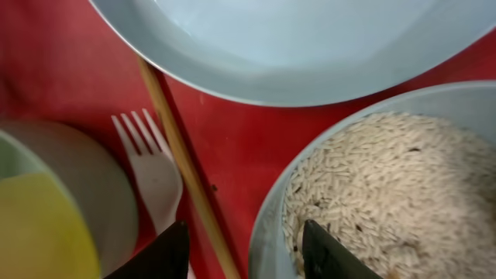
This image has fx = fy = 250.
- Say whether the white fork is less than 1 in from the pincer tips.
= no
